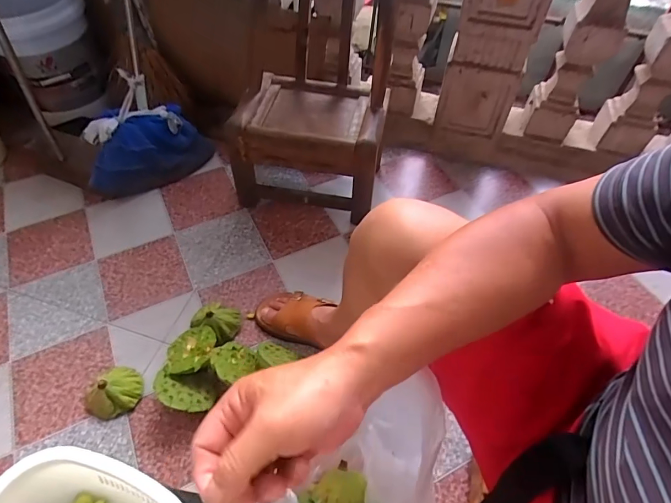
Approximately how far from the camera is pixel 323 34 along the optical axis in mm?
1005

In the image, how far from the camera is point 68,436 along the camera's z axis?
0.754 metres

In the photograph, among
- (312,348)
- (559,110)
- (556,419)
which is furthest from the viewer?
(559,110)

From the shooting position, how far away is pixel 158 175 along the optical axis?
3.751 ft

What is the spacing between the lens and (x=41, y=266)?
987 millimetres

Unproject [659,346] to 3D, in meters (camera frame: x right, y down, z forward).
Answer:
(0.212, 0.063, 0.273)

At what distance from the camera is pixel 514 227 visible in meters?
0.362

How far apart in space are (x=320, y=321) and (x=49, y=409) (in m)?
0.537

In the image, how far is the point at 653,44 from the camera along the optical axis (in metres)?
0.935

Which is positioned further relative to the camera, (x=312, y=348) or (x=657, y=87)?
(x=657, y=87)

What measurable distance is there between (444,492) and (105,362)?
69.7 cm

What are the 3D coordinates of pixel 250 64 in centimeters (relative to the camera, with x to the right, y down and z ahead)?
(-24.6, -54.1, 120.3)

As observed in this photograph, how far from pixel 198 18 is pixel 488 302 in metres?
1.186

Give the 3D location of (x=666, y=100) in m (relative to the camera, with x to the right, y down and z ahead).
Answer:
(0.805, -0.367, 1.010)

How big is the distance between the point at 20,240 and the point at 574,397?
1.203 meters

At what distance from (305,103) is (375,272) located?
698mm

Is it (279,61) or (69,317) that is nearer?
(69,317)

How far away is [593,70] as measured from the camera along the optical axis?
0.992 m

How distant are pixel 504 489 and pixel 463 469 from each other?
372 mm

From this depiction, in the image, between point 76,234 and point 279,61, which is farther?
point 279,61

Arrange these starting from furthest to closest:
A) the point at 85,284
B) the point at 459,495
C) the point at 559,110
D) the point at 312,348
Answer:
the point at 559,110 > the point at 85,284 > the point at 312,348 > the point at 459,495

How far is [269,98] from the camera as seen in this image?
1012 mm

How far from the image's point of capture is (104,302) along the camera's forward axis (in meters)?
0.930
